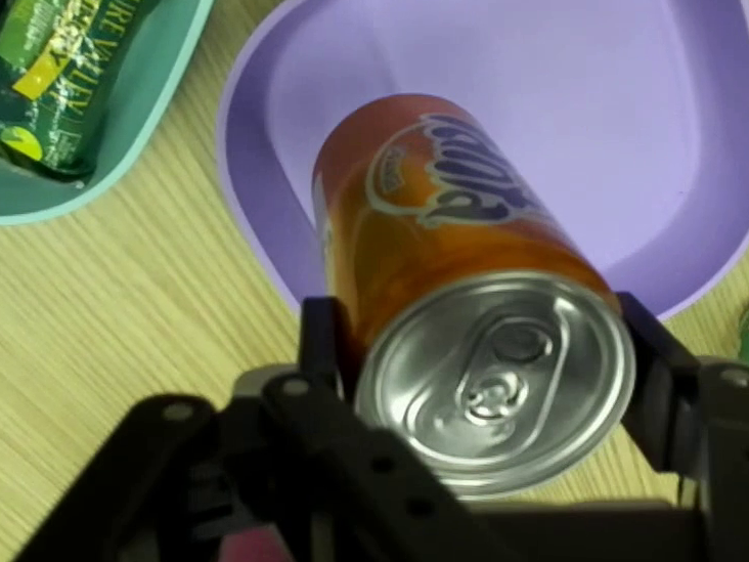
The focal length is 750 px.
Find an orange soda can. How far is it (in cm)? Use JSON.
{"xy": [427, 195], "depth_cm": 16.1}
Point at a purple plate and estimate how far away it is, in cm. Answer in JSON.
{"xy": [539, 10], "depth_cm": 26.3}
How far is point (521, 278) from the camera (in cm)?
13.6
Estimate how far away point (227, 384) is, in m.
0.345
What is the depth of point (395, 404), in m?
0.145
